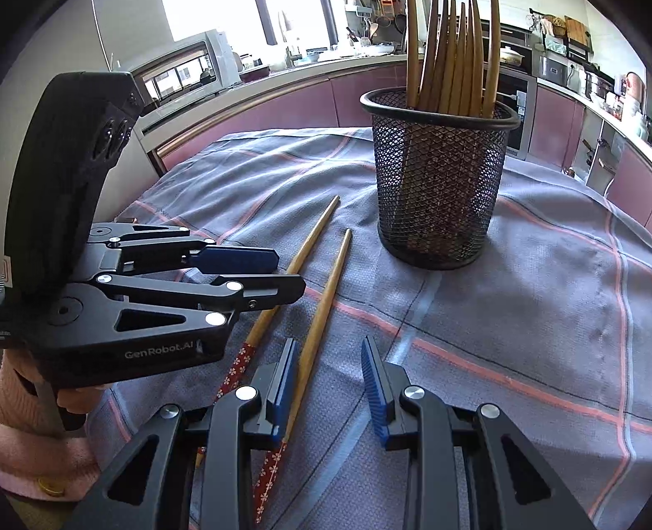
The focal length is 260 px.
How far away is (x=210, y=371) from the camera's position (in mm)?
132

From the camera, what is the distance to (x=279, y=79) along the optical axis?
66.1 centimetres

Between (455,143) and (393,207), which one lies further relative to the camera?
(393,207)

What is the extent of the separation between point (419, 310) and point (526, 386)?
78 millimetres

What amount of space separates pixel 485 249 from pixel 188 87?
2.955ft

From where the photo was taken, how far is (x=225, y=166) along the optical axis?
1.065 feet

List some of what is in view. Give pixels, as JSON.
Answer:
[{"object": "black mesh cup", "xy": [439, 181]}, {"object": "microwave", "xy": [180, 73]}]

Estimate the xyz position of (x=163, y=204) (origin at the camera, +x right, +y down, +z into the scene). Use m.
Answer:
(-0.225, -0.088, 0.299)

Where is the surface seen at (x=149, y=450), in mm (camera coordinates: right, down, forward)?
(-52, 53, 46)

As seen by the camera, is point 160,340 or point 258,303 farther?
point 258,303

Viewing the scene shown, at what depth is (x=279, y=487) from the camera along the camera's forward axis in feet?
0.279

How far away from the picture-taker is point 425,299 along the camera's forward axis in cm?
14.0

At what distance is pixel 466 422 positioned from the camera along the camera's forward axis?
0.063m

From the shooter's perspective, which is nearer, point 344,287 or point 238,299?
point 238,299

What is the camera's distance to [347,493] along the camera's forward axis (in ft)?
0.260

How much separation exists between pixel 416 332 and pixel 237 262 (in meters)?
0.114

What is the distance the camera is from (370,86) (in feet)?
3.513

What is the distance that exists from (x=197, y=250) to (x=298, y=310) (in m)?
0.072
